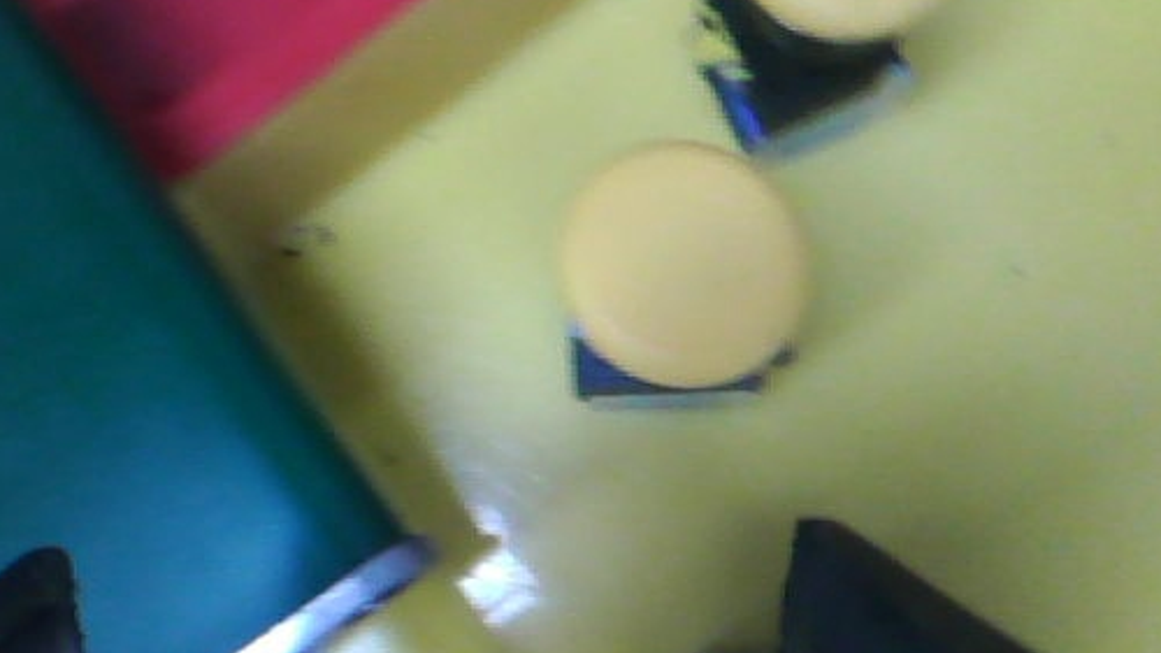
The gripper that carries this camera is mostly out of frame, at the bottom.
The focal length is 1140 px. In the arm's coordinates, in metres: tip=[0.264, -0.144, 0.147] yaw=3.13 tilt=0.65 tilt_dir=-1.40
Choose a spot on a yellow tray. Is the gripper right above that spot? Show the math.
Yellow tray: pixel (971, 407)
Where the gripper would land: (535, 633)
Error right in the image ≈ 0.092 m
Error up in the image ≈ 0.043 m
Image right, in the arm's axes = (cos(yaw), sin(yaw)) = (cos(3.13), sin(3.13)) = (-1.000, 0.012)
Image up, in the arm's axes = (-sin(yaw), cos(yaw)) = (-0.012, -1.000)
Move = error right × image right + error up × image up = 0.092 × (-1.000, 0.012) + 0.043 × (-0.012, -1.000) = (-0.093, -0.042) m
New position = tip + move = (0.264, -0.144) + (-0.093, -0.042) = (0.171, -0.186) m
Length of the move = √((-0.093)² + (-0.042)²) = 0.102 m
Lined up (within 0.02 m)? 0.102 ≥ 0.02, so no
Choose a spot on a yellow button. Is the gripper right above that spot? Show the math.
Yellow button: pixel (683, 245)
Where the gripper would land: (535, 633)
Error right in the image ≈ 0.030 m
Error up in the image ≈ 0.055 m
Image right, in the arm's axes = (cos(yaw), sin(yaw)) = (cos(3.13), sin(3.13)) = (-1.000, 0.012)
Image up, in the arm's axes = (-sin(yaw), cos(yaw)) = (-0.012, -1.000)
Move = error right × image right + error up × image up = 0.030 × (-1.000, 0.012) + 0.055 × (-0.012, -1.000) = (-0.031, -0.055) m
New position = tip + move = (0.264, -0.144) + (-0.031, -0.055) = (0.233, -0.199) m
Length of the move = √((-0.031)² + (-0.055)²) = 0.063 m
Lined up (within 0.02 m)? 0.063 ≥ 0.02, so no
